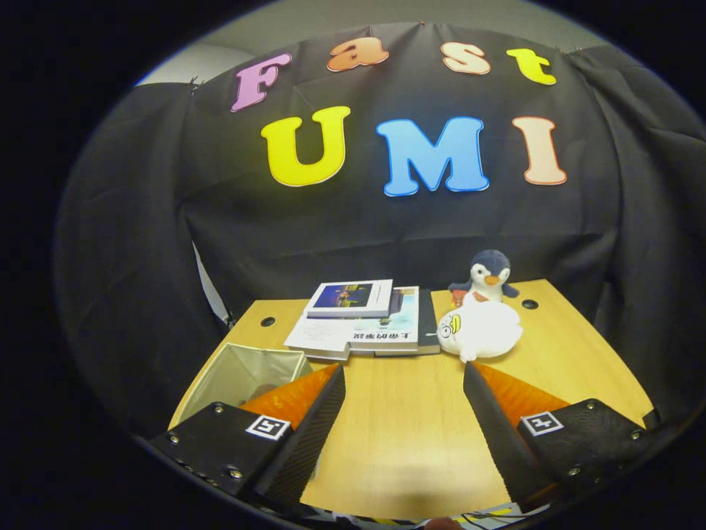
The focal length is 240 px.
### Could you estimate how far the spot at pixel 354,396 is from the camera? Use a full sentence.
Looking through the camera, the spot at pixel 354,396 is about 17.6 inches away.

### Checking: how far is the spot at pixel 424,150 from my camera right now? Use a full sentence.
From the viewpoint of this photo, the spot at pixel 424,150 is 26.0 inches away.

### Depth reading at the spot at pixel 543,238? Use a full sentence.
Seen from the camera, the spot at pixel 543,238 lies at a depth of 25.0 inches.

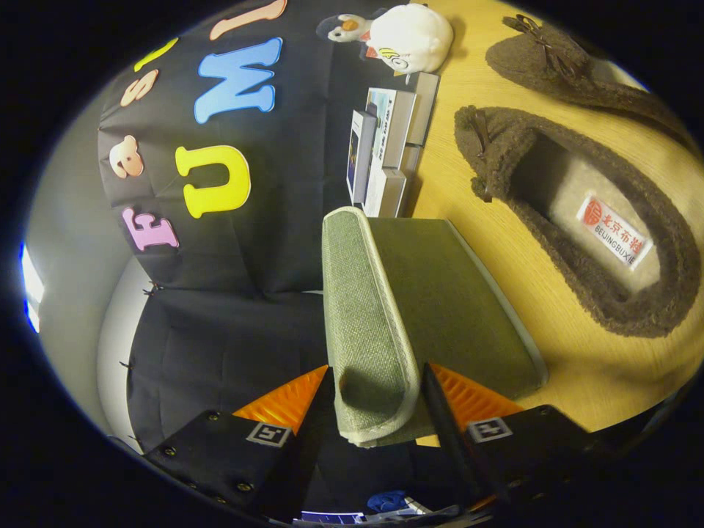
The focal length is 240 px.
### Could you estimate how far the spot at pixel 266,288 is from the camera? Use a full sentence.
Looking through the camera, the spot at pixel 266,288 is about 47.6 inches away.

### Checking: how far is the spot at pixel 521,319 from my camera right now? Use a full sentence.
From the viewpoint of this photo, the spot at pixel 521,319 is 7.4 inches away.

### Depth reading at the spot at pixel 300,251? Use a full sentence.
Seen from the camera, the spot at pixel 300,251 lies at a depth of 41.0 inches.

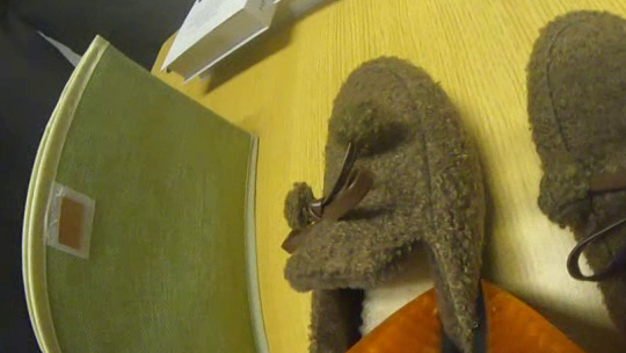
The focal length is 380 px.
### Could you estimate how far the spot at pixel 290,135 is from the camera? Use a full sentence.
Looking through the camera, the spot at pixel 290,135 is about 12.5 inches away.

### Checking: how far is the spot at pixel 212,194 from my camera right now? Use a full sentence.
From the viewpoint of this photo, the spot at pixel 212,194 is 11.2 inches away.

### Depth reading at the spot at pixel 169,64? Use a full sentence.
Seen from the camera, the spot at pixel 169,64 lies at a depth of 16.1 inches.

